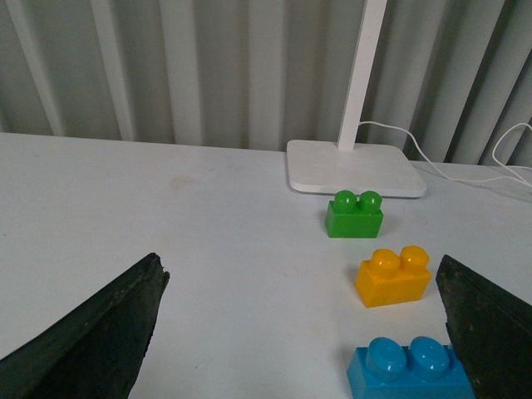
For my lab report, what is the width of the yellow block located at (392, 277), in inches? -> roughly 2.8 inches
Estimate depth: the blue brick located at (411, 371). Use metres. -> roughly 0.233 metres
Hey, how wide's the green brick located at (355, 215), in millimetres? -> roughly 70 millimetres
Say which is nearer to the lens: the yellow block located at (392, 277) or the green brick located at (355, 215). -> the yellow block
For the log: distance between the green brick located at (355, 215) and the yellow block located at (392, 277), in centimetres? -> roughly 10.4 centimetres
